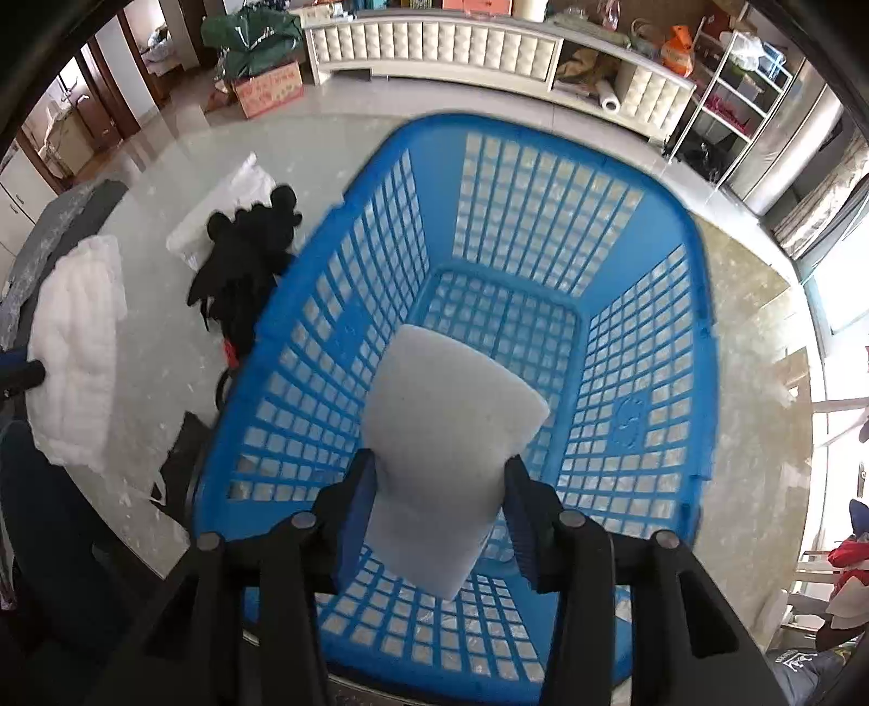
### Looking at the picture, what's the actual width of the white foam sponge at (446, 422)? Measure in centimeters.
5.4 centimeters

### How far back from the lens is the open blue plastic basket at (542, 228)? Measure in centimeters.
20.4 centimeters

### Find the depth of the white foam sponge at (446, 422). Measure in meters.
0.105 meters

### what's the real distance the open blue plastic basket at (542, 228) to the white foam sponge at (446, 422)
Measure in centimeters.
16.4 centimeters

